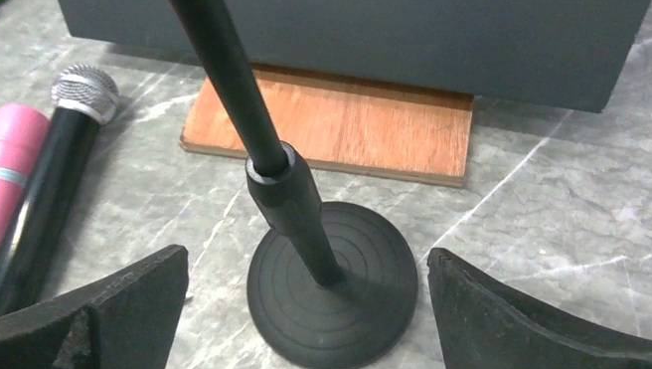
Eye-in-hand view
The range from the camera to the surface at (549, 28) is 25.8 centimeters.
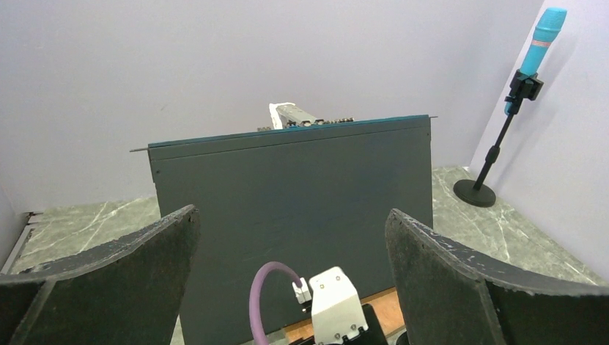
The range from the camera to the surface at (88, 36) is 54.4 centimeters.
